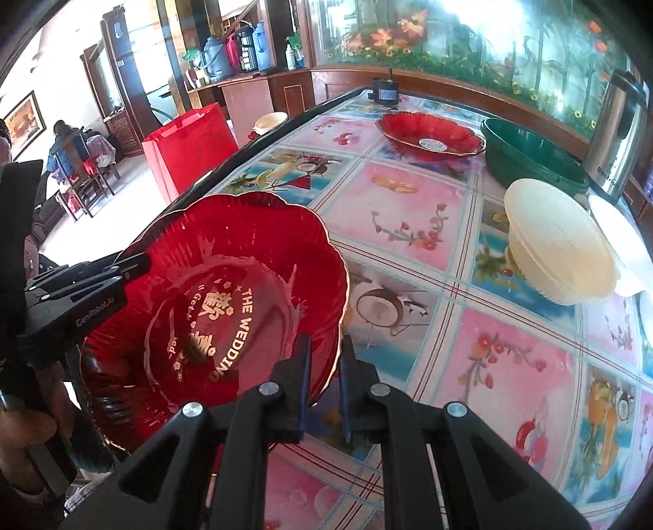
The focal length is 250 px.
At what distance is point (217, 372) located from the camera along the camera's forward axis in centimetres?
14.9

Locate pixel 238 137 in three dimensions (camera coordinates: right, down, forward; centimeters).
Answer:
(-59.4, -96.9, 149.1)

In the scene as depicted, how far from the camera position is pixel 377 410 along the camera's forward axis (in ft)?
0.226

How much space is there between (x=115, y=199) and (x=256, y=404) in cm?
304.6

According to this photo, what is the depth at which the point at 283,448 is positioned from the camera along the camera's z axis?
4.76 inches

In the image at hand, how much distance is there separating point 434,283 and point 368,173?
0.158m

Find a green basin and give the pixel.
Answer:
(531, 159)

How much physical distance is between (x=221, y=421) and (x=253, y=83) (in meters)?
1.595

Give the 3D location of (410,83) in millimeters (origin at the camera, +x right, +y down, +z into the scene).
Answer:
(416, -934, 897)

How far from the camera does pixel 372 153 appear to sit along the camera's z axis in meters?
0.302

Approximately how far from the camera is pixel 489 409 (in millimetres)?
119

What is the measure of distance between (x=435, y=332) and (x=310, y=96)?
1506 mm

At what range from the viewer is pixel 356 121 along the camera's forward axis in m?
0.379

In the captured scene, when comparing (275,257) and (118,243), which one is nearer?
(275,257)

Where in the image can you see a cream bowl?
[559,245]

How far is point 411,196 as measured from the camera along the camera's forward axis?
0.242 m

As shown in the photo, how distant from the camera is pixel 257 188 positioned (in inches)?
10.82

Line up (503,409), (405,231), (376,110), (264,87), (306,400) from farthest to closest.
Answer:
(264,87), (376,110), (405,231), (503,409), (306,400)
